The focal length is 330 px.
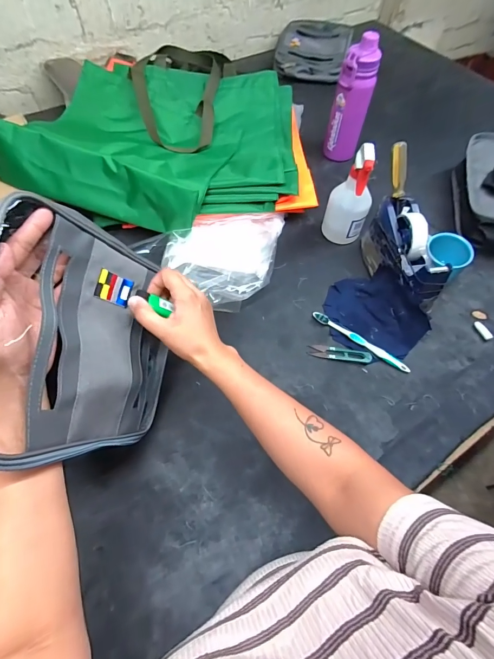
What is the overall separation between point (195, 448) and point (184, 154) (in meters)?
0.585

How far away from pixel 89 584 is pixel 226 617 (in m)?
0.240

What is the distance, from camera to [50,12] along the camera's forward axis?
0.798 m

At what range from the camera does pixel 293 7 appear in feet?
3.520

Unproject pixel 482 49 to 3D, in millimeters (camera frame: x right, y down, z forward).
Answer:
(1034, -1231, 1448)

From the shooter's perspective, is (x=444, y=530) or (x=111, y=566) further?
(x=111, y=566)

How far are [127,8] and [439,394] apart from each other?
118.3 cm

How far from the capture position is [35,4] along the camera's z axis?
77.8cm

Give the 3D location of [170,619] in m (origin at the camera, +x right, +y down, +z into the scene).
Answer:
(-0.089, 0.335, 0.382)

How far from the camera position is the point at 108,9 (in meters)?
0.847

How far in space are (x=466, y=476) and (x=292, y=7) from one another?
1.722m

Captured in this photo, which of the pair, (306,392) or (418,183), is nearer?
(306,392)

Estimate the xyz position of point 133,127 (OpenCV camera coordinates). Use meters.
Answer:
(-0.251, -0.446, 0.728)

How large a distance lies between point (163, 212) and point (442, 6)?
1.488 metres

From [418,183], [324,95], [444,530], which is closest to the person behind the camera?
[444,530]

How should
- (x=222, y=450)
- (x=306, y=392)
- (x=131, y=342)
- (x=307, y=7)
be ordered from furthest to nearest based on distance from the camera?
(x=307, y=7)
(x=306, y=392)
(x=222, y=450)
(x=131, y=342)

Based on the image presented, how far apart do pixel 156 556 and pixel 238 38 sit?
137.3cm

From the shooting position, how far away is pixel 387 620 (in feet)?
0.644

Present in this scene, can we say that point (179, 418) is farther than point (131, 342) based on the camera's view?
Yes

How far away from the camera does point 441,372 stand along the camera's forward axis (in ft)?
1.771

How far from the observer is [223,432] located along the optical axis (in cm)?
48.2

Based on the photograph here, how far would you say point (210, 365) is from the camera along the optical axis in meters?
0.371

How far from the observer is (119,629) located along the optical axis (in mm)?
374
